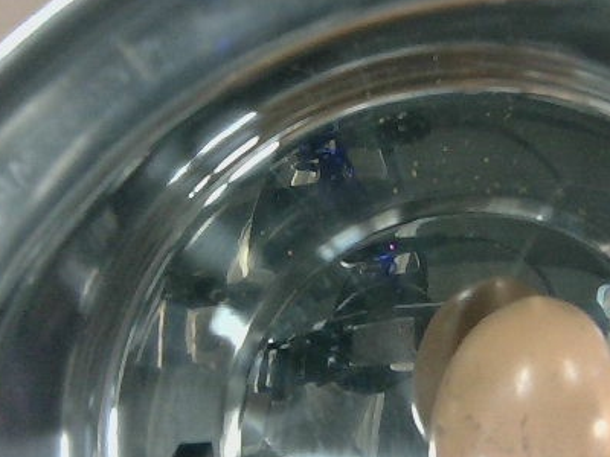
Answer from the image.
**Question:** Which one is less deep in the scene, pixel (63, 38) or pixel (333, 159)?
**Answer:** pixel (63, 38)

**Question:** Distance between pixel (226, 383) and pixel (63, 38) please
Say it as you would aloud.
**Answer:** eleven centimetres

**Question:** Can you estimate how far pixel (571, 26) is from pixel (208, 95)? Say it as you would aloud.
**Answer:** seven centimetres

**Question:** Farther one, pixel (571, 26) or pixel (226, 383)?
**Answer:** pixel (226, 383)

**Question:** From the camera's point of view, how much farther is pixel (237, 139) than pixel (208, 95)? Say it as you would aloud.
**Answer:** three centimetres

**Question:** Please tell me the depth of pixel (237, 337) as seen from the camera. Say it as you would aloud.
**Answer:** nineteen centimetres

